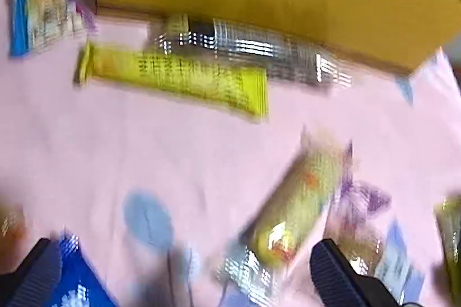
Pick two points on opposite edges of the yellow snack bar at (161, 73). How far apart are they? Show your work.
Actual size ≈ 13.9 cm
Endpoints: (80, 58), (267, 94)
Size in pixels = √((267 - 80)² + (94 - 58)²) = 190 px
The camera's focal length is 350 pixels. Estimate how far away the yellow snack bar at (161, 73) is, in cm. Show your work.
Depth = focal length · actual size / size in pixels = 350 · 13.9 / 190 = 25.6 cm
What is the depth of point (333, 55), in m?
0.29
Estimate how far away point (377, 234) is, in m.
0.23
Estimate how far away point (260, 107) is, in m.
0.25
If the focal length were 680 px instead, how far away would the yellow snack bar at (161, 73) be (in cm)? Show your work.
Depth = focal length · actual size / size in pixels = 680 · 13.9 / 190 = 49.7 cm
